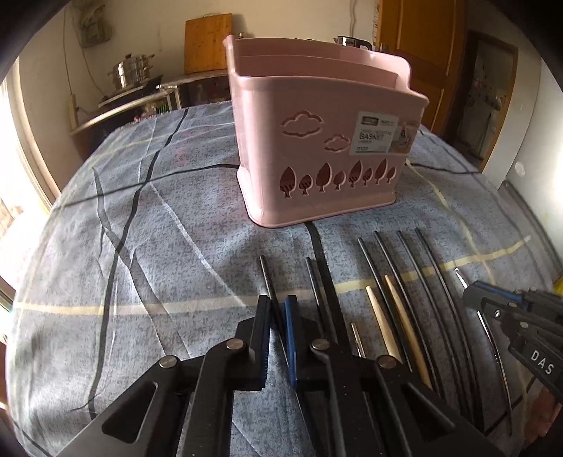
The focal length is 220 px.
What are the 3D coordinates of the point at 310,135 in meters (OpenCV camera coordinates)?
(0.019, -0.068, 0.119)

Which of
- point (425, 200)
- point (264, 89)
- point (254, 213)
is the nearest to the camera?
point (264, 89)

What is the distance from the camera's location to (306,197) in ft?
0.525

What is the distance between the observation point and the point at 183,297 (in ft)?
0.415

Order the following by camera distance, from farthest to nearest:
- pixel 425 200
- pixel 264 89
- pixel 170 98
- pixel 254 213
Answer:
pixel 170 98 → pixel 425 200 → pixel 254 213 → pixel 264 89

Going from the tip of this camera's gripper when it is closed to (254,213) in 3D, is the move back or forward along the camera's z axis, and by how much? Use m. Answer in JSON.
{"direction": "forward", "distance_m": 0.039}

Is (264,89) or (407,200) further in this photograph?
(407,200)

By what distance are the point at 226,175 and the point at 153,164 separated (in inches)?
4.44

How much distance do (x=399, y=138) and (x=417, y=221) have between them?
8.0cm

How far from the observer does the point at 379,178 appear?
0.551 ft

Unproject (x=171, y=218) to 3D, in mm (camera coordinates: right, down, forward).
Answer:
(-92, -24, 169)

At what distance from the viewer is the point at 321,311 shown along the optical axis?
0.407 ft

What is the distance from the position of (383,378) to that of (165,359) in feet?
0.260

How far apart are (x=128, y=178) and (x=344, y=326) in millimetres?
278

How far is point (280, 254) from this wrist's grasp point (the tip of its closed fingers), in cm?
3.5

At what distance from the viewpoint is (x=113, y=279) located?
0.131m

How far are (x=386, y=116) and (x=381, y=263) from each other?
0.107 metres

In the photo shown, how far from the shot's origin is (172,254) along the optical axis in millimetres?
146

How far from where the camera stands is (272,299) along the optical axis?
127 mm

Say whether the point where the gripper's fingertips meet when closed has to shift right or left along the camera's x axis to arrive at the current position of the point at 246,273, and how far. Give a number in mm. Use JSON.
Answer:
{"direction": "left", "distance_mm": 20}

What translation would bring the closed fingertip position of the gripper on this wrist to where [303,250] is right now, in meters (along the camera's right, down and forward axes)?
(0.018, -0.032, 0.021)

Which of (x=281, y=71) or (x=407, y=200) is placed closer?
(x=281, y=71)

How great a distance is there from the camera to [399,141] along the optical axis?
0.452 feet

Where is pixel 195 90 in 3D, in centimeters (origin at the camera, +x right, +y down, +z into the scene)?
(-52.8, -99.1, 103.4)

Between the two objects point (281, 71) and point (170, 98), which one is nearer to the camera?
point (281, 71)

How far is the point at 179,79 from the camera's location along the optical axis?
0.807 meters

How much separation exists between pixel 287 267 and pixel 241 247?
3.5 cm
